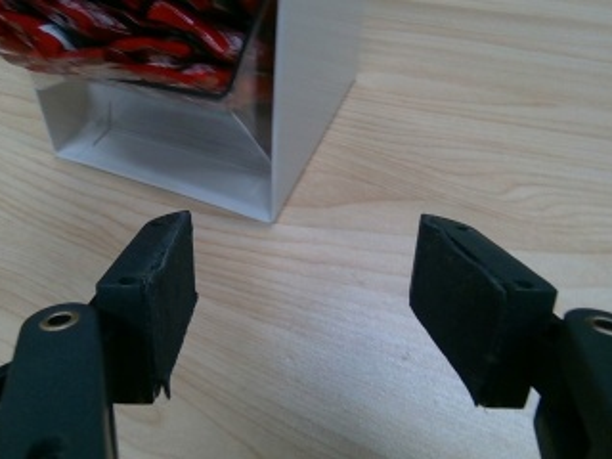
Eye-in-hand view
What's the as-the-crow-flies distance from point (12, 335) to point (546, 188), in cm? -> roughly 24.6 cm
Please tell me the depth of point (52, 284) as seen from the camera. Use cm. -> Roughly 17.5 cm.
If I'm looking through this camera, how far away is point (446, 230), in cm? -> Roughly 9.3 cm.
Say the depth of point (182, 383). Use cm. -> Estimated at 14.9 cm.
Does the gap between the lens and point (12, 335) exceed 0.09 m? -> yes
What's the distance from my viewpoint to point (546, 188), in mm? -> That's 206 mm.
